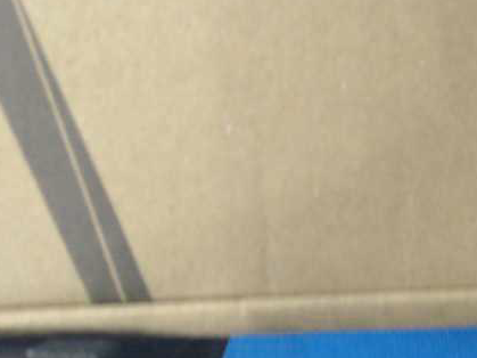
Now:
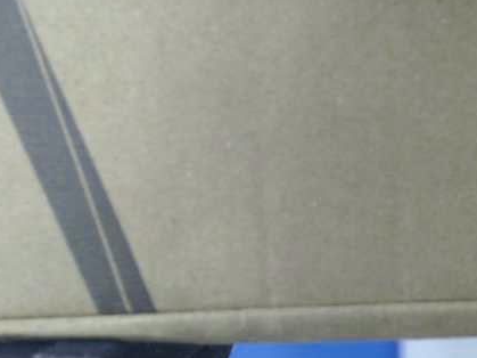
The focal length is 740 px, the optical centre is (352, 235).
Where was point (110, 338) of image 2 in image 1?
moved
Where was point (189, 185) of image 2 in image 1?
moved
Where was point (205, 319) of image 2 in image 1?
moved
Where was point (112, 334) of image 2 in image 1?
moved
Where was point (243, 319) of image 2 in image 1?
moved
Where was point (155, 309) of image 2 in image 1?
moved
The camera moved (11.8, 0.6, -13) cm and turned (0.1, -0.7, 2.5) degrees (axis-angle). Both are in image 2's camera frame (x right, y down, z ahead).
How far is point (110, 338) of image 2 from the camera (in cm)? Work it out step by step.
Same point in image 1: it moved, so can't triangulate
Depth ≈ 9.8 cm
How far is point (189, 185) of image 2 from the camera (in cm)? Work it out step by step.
Same point in image 1: it moved, so can't triangulate
Depth ≈ 9.2 cm
